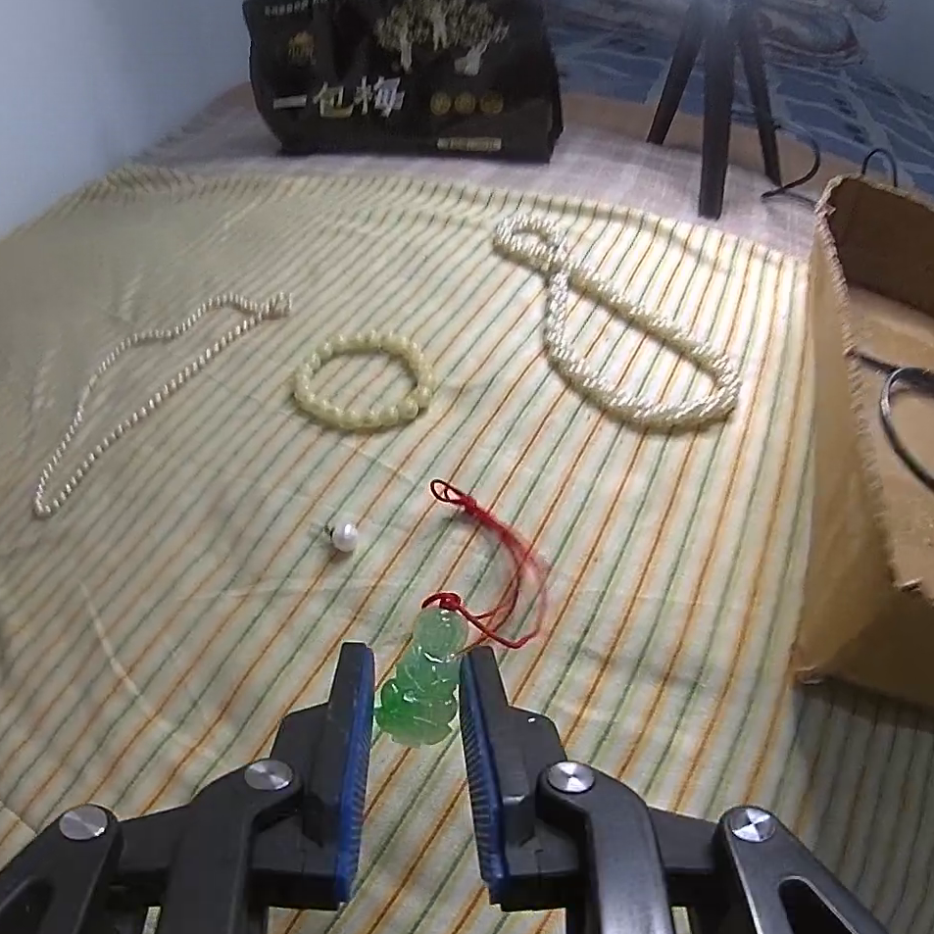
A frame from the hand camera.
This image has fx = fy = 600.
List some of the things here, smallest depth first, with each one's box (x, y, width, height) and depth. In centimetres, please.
- white pearl earring: [326, 520, 35, 35]; 20.0 cm
- pearl necklace: [292, 330, 146, 100]; 23.6 cm
- pearl necklace: [32, 292, 260, 227]; 23.7 cm
- pearl necklace: [493, 215, 248, 214]; 30.3 cm

